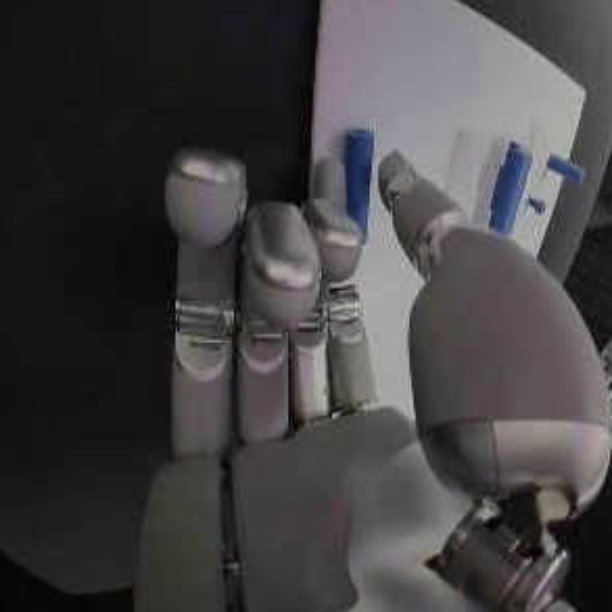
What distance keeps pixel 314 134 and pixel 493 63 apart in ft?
0.46

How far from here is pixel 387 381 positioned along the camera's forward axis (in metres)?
0.27

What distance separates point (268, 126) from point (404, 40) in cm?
7.9

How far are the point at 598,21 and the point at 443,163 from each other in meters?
0.33

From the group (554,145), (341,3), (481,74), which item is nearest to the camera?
(341,3)

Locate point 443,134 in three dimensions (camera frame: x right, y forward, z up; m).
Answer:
(0.086, 0.148, 0.087)

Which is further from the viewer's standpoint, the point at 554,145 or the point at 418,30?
the point at 554,145

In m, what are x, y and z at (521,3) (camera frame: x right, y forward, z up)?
(0.153, 0.113, 0.180)

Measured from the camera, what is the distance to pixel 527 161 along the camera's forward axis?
0.489 feet

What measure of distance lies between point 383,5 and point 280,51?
0.05 metres

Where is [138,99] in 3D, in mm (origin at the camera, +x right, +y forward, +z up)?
(-73, 94, 62)

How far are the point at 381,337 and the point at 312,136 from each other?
14.4cm

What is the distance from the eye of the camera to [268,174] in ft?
0.43

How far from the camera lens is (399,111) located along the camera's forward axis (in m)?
0.13

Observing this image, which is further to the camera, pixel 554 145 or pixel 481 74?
pixel 554 145

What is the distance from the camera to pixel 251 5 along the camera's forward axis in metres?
0.09

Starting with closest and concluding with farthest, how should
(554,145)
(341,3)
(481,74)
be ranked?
(341,3)
(481,74)
(554,145)

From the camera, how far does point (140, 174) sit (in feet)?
0.36

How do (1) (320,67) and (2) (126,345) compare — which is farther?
(2) (126,345)

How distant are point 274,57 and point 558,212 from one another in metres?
0.46

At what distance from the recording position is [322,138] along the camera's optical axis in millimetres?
126

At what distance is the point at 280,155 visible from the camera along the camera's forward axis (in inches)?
5.09

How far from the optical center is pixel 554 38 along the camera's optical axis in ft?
0.45
